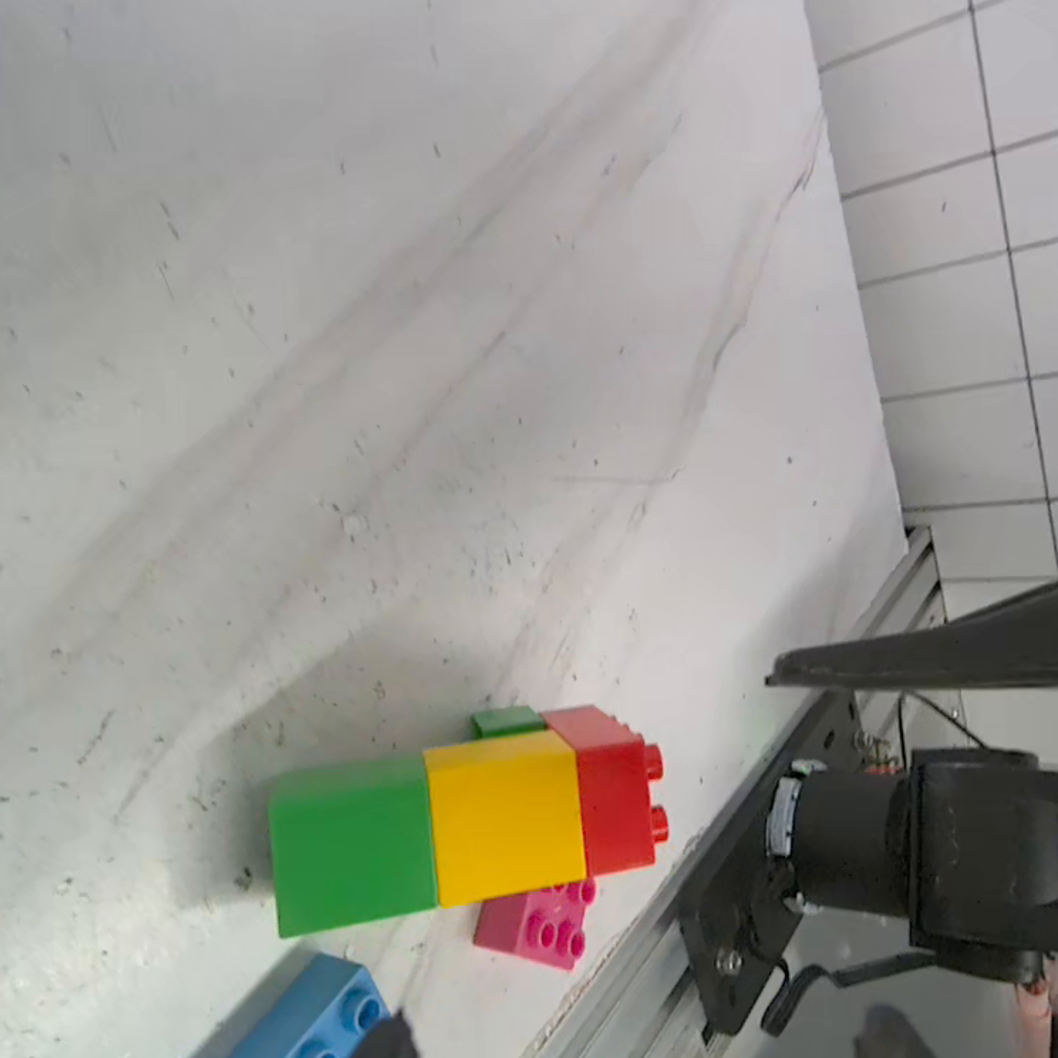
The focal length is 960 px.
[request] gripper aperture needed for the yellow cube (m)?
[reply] Probably around 0.037 metres.
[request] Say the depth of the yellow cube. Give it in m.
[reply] The depth is 0.246 metres.
